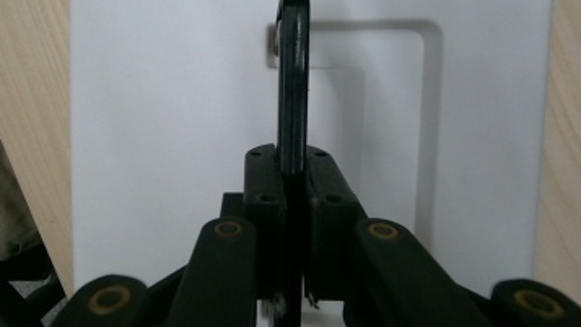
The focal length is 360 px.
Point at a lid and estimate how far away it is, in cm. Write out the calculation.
Pixel: (168, 114)
Edge pixels: (72, 122), (541, 122)
Size in the image = 541 - 72 = 469 px
Actual size: about 23.0 cm
Depth = focal length * actual size / size in the image = 360 * 23.0 / 469 = 17.7 cm
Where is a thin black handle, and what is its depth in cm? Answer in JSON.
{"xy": [293, 74], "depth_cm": 8.7}
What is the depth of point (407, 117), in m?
0.168
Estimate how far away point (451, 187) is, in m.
0.167
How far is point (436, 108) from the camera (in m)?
0.166
